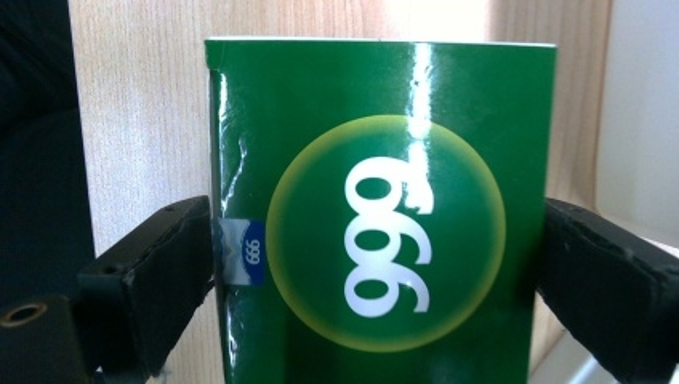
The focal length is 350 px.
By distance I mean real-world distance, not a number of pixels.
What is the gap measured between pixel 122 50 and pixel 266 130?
106 mm

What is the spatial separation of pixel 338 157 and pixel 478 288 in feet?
0.145

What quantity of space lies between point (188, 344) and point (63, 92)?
24.1 cm

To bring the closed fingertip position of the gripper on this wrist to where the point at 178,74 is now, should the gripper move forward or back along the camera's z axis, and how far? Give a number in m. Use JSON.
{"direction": "forward", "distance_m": 0.028}

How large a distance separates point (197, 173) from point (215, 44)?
0.283ft

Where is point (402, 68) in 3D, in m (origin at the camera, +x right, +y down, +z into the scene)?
(0.013, -0.026, 0.073)

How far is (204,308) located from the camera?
0.508ft

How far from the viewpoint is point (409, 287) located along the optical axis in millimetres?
79

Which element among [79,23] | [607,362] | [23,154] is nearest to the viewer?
[607,362]

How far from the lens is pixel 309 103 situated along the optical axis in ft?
0.240

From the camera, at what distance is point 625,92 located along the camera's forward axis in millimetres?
137

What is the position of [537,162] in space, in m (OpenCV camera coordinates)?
(0.044, -0.007, 0.077)

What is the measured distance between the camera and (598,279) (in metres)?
0.067

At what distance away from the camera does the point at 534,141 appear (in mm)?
77

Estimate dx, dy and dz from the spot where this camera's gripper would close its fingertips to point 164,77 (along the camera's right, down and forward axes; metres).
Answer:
(-0.080, -0.053, 0.028)

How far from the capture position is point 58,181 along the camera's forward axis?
0.854 feet

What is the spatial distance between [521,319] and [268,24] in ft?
0.441

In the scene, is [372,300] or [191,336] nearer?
[372,300]

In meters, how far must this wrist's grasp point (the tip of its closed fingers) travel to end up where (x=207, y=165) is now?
0.075

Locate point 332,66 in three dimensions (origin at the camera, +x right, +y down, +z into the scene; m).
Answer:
(-0.001, -0.026, 0.072)

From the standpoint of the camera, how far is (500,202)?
7.8 centimetres

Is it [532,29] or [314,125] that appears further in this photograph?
[532,29]

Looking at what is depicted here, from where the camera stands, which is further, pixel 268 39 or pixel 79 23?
pixel 79 23

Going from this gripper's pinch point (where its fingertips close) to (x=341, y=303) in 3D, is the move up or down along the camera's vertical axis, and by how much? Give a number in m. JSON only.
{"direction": "down", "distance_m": 0.019}

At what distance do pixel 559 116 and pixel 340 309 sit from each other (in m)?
0.136

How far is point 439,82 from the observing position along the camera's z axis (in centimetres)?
7.3

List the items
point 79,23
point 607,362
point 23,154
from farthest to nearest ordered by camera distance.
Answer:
point 23,154 → point 79,23 → point 607,362
